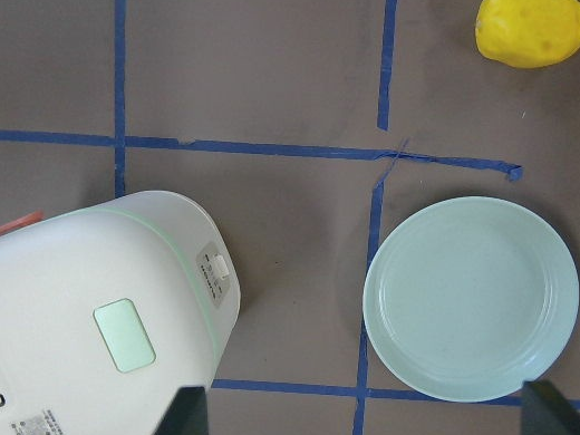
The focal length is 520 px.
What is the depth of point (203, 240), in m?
0.417
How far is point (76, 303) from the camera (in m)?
0.319
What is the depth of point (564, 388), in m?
0.520
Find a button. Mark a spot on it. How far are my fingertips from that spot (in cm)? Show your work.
Where the fingertips would meet: pixel (361, 397), depth ≈ 16.0 cm
Button: pixel (125, 336), depth ≈ 32.1 cm
Ahead = object depth - fingertip depth = 32.1 - 16.0 = 16.1 cm
Right of the fingertips ≈ -13.6 cm
Down from the fingertips ≈ 2.2 cm
Straight-line distance = √(ahead² + right² + down²) = √(16.1² + (-13.6)² + 2.2²) = 21.2 cm
